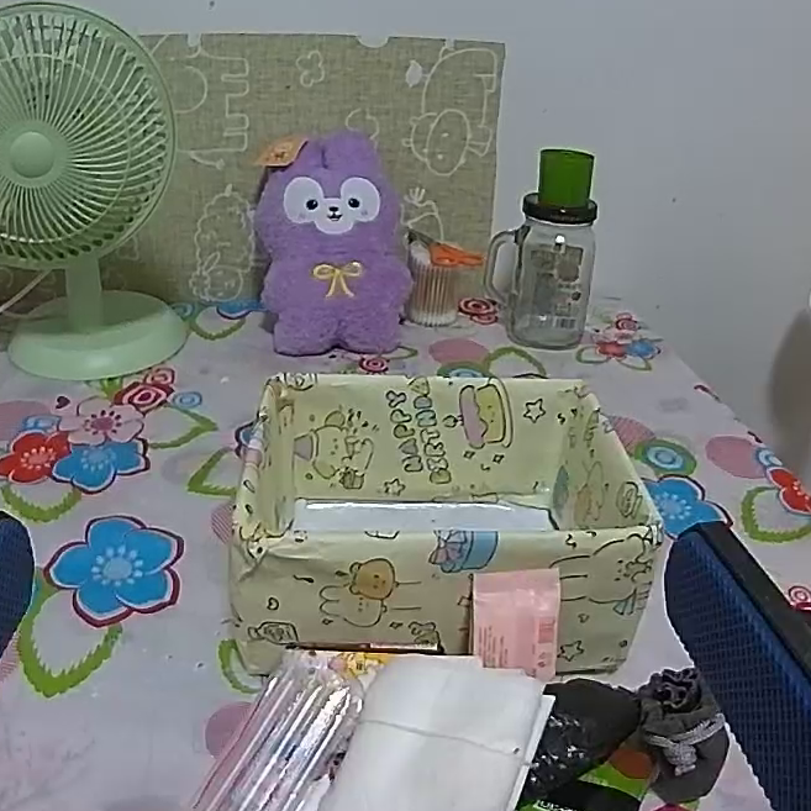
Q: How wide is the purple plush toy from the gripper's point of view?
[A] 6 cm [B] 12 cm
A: B
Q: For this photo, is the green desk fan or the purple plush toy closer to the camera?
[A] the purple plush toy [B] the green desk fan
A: B
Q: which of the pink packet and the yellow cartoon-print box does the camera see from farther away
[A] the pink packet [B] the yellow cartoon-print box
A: B
